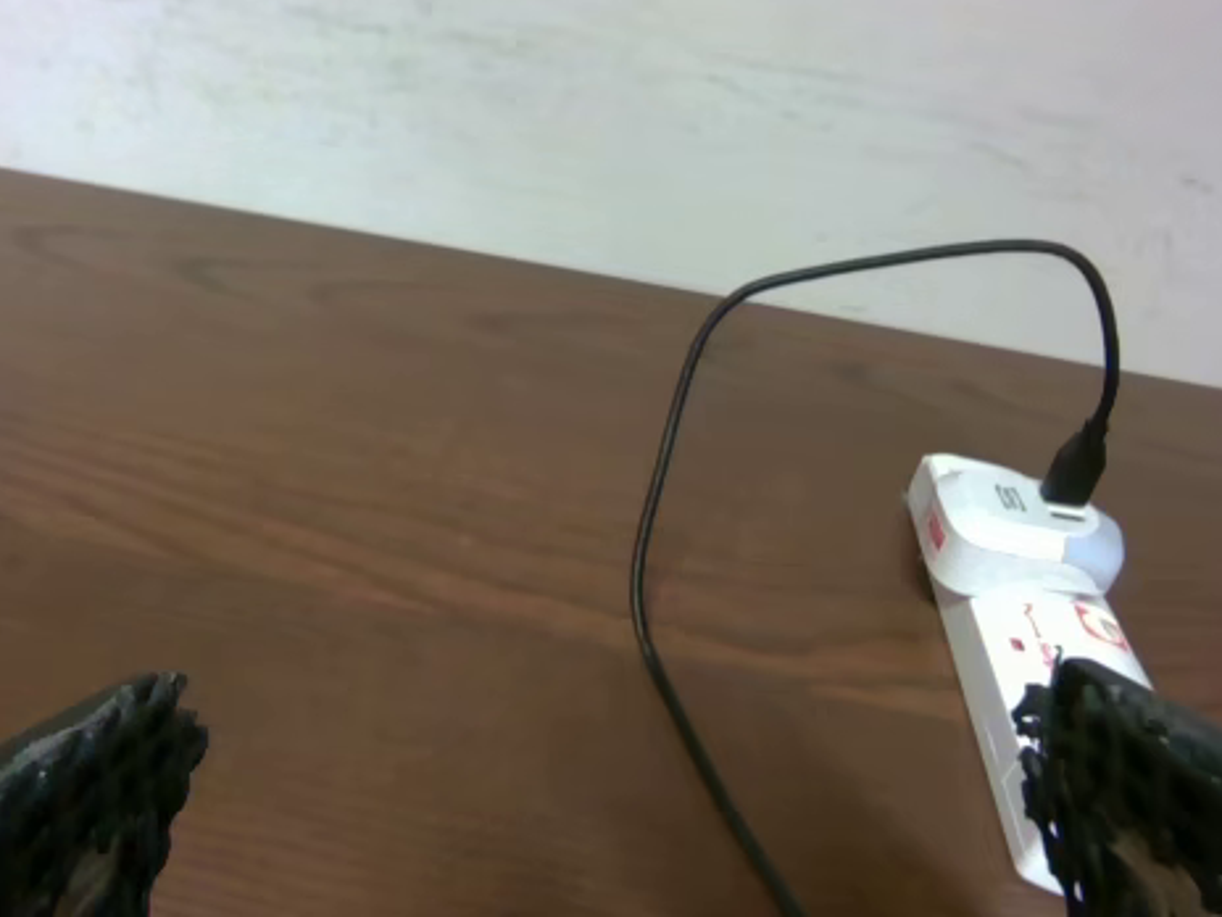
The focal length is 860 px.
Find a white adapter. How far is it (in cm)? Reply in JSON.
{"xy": [1017, 552], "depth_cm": 31.8}
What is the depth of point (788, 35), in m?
0.525
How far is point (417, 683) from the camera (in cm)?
29.0
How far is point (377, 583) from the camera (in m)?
0.327
